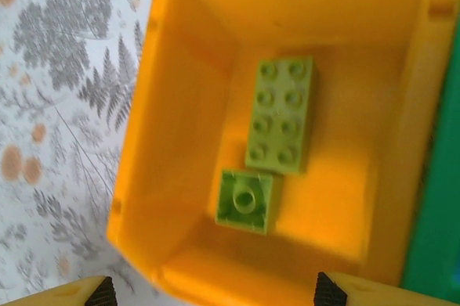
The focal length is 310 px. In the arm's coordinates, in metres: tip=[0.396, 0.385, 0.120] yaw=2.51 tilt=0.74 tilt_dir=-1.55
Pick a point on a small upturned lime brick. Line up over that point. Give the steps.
Small upturned lime brick: at (246, 201)
Where the gripper would land: (294, 250)
Offset right in the image ~ -0.021 m
Offset up in the image ~ 0.029 m
Image right, in the arm's axes = (cos(yaw), sin(yaw)) = (cos(2.51), sin(2.51)) = (-0.807, 0.590)
Image up, in the arm's axes = (-sin(yaw), cos(yaw)) = (-0.590, -0.807)
Move = offset right * image right + offset up * image up = -0.021 * (-0.807, 0.590) + 0.029 * (-0.590, -0.807) = (0.000, -0.036) m
Target = tip + move = (0.396, 0.385) + (0.000, -0.036) = (0.396, 0.349) m
Distance to move = sqrt(0.000**2 + (-0.036)**2) = 0.036 m
Lined up before moving (within 0.02 m)? 0.036 >= 0.02, so no
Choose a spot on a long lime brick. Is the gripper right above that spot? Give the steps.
Long lime brick: at (280, 114)
Where the gripper would land: (294, 250)
Offset right in the image ~ 0.002 m
Offset up in the image ~ 0.076 m
Image right, in the arm's axes = (cos(yaw), sin(yaw)) = (cos(2.51), sin(2.51)) = (-0.807, 0.590)
Image up, in the arm's axes = (-sin(yaw), cos(yaw)) = (-0.590, -0.807)
Move = offset right * image right + offset up * image up = 0.002 * (-0.807, 0.590) + 0.076 * (-0.590, -0.807) = (-0.046, -0.060) m
Target = tip + move = (0.396, 0.385) + (-0.046, -0.060) = (0.350, 0.325) m
Distance to move = sqrt((-0.046)**2 + (-0.060)**2) = 0.076 m
Lined up (within 0.02 m)? 0.076 >= 0.02, so no
